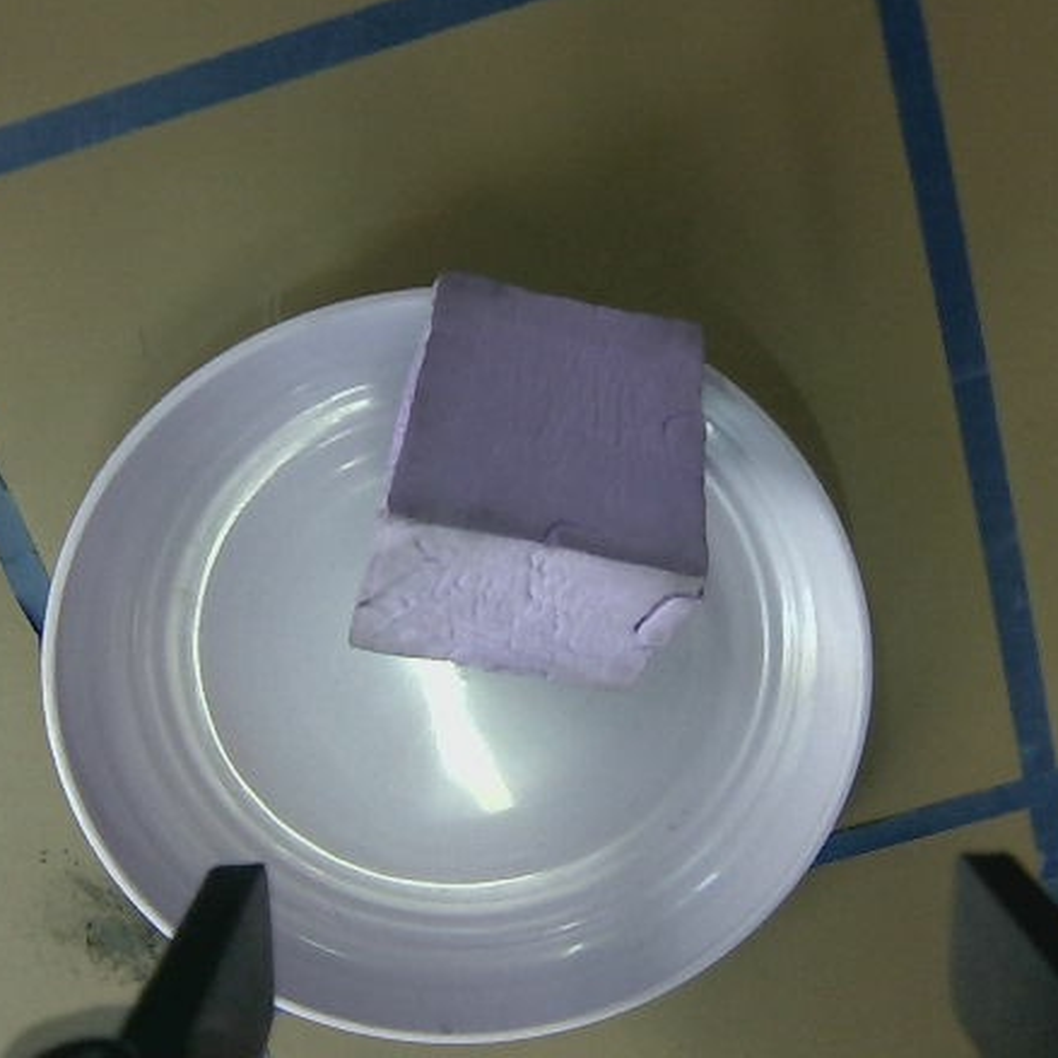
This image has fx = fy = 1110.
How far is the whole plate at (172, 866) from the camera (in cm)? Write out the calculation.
True span ≈ 19.7 cm
Edge pixels: (56, 568), (847, 790)
Span in the image = √((847 - 56)² + (790 - 568)²) = 822 px
Depth = focal length × true span / span in the image = 1110 × 19.7 / 822 = 26.6 cm
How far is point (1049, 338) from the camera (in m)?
0.272
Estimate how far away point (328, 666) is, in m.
0.287
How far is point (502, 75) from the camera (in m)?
0.250
